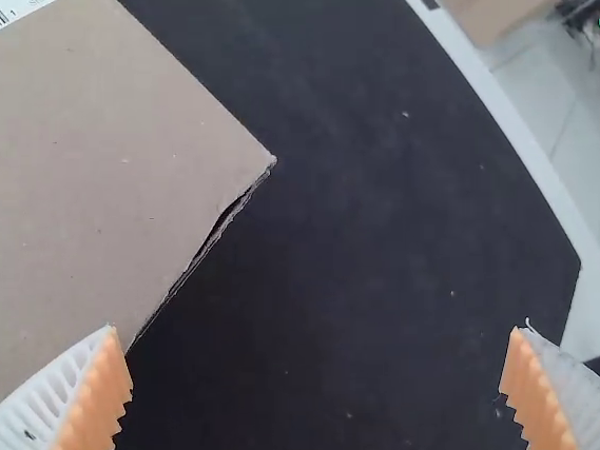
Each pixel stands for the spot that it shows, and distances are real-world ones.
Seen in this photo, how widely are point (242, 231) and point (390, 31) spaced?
0.936ft

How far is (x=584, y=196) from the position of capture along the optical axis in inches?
112.48

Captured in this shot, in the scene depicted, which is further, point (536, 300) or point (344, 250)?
point (536, 300)

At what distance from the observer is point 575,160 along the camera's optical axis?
118.82 inches

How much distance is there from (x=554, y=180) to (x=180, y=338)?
0.531 metres

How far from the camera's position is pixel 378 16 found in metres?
0.473

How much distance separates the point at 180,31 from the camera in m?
0.307

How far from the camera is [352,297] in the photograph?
0.993 feet

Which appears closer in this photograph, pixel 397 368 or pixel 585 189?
pixel 397 368

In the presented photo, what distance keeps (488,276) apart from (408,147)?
11.1 cm

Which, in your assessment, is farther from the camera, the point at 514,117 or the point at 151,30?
the point at 514,117

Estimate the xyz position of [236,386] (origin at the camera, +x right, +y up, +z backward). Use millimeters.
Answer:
(-27, -67, -234)

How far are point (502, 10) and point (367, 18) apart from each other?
2.581 meters

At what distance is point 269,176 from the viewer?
0.989 ft

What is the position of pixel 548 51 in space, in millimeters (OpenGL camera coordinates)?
(1893, 1354, -3905)

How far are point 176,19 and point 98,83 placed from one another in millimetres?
154

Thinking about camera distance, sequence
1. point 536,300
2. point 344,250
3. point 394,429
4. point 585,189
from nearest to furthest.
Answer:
point 394,429, point 344,250, point 536,300, point 585,189

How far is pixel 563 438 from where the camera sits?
3.57 inches

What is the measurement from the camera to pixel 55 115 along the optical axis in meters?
0.161

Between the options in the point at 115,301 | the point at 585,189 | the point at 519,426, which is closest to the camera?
the point at 115,301

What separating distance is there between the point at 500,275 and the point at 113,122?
13.01 inches

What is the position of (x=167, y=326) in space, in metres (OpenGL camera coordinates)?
(-0.053, -0.040, -0.225)

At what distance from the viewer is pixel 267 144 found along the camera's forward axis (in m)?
0.311
